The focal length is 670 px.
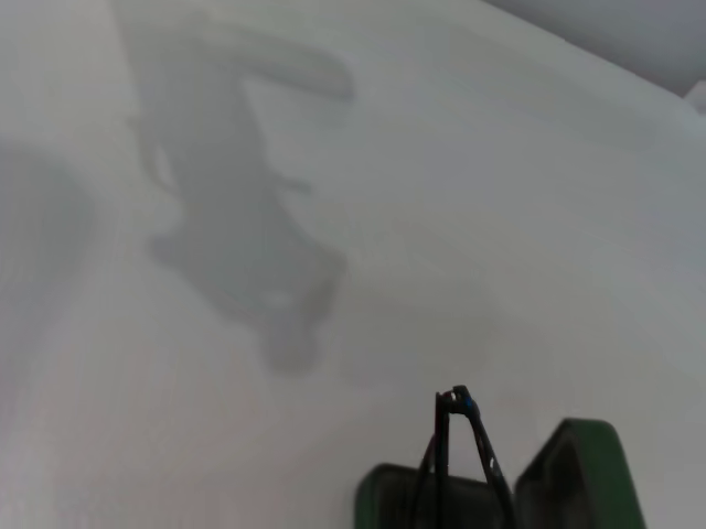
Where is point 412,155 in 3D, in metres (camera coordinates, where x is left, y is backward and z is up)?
(-0.033, -0.431, 0.071)

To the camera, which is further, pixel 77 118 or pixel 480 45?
pixel 480 45

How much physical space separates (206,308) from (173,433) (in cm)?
6.0

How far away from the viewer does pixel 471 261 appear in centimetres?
39.2

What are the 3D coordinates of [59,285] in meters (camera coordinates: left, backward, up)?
(0.123, -0.274, -0.008)

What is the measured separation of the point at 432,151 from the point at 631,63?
13.18 inches

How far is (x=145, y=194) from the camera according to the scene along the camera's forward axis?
32.1cm

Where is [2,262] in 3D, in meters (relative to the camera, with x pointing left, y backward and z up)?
(0.143, -0.270, 0.001)

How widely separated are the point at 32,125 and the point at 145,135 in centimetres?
5.1

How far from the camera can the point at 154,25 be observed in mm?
398

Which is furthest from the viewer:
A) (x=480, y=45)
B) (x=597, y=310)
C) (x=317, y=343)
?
(x=480, y=45)

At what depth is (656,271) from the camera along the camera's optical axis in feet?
1.544

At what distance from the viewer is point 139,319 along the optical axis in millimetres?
281

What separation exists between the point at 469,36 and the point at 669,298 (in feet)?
0.889

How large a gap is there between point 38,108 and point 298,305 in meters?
0.157

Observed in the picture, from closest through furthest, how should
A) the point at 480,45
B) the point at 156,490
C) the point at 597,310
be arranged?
1. the point at 156,490
2. the point at 597,310
3. the point at 480,45

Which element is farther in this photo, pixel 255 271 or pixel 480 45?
pixel 480 45

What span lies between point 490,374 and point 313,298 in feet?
0.328

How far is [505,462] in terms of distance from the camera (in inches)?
12.42

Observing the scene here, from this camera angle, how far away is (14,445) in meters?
0.234

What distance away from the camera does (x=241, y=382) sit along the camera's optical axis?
0.283m

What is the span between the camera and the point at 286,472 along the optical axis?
0.269 metres
